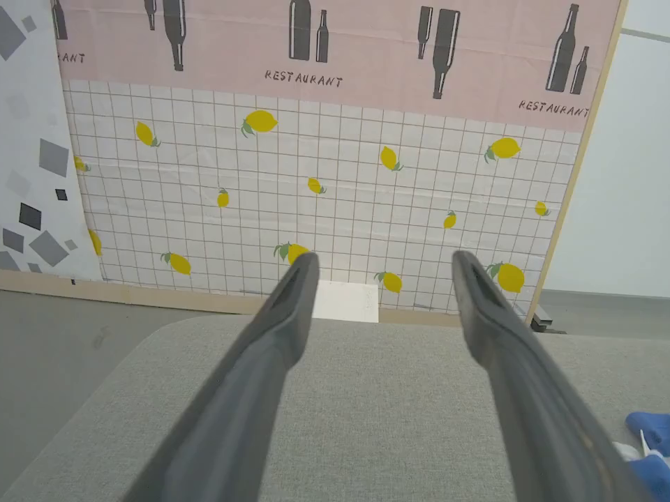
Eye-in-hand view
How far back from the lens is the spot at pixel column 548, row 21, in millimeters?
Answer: Approximately 658 millimeters.
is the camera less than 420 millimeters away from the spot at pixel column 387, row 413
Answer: yes
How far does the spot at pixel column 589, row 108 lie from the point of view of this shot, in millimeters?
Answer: Roughly 716 millimeters from the viewpoint.
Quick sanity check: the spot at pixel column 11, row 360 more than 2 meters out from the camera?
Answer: no
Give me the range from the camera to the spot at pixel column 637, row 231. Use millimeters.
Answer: Its depth is about 996 millimeters.
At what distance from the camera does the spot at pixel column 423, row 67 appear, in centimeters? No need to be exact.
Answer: The spot at pixel column 423, row 67 sits about 72 centimeters away.
